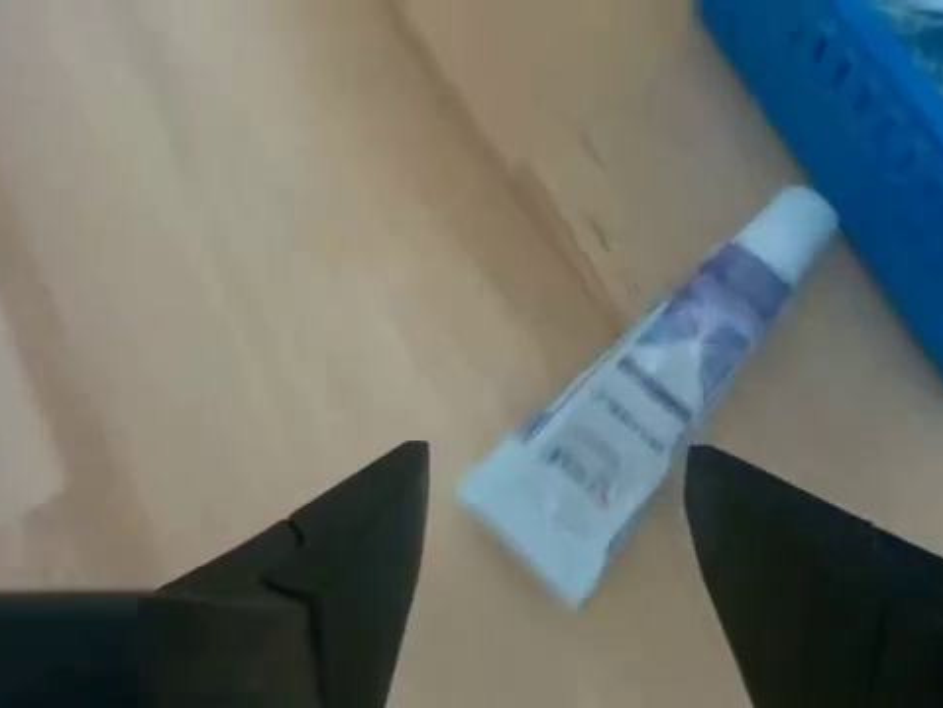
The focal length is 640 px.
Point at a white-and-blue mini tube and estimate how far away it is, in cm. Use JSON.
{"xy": [649, 400], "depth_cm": 13.3}
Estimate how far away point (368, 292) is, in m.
0.163
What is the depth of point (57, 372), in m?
0.167
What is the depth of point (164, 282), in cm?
17.0
